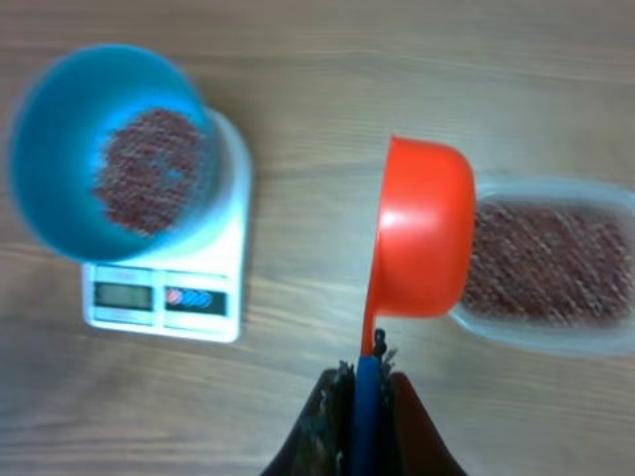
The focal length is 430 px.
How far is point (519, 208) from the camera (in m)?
0.34
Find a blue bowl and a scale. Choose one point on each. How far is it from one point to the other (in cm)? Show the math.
Blue bowl: at (109, 81), depth ≈ 35.9 cm
Scale: at (167, 292), depth ≈ 40.0 cm
Offset across the image ≈ 18.6 cm
Depth offset = 40.0 − 35.9 = 4.1 cm
Straight-line distance = √(offset across the image² + depth offset²) = √(18.6² + 4.1²) = 19.0 cm
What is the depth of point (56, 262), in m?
0.44
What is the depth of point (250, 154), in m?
0.42
